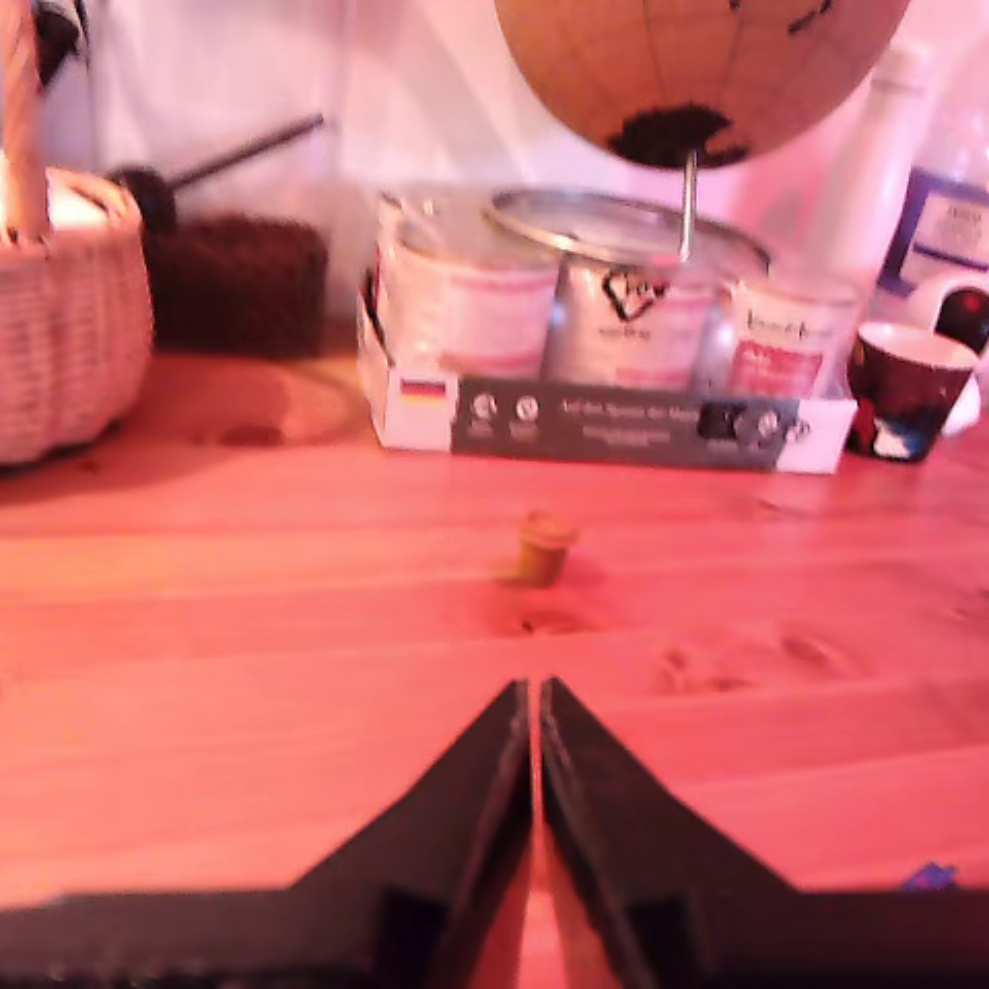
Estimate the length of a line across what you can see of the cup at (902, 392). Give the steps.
Physical size ≈ 9.7 cm
Edge pixels: (881, 457), (923, 332)
Apparent size = √((923 - 881)² + (457 - 332)²) = 132 px
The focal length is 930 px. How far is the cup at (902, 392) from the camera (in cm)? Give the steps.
Distance from the camera = focal length × physical size / apparent size = 930 × 9.7 / 132 = 68.3 cm
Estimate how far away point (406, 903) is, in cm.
5.6
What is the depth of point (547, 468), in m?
0.569
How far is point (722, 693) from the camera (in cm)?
40.4
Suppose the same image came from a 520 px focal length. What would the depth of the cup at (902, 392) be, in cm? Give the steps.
Distance from the camera = focal length × physical size / apparent size = 520 × 9.7 / 132 = 38.2 cm
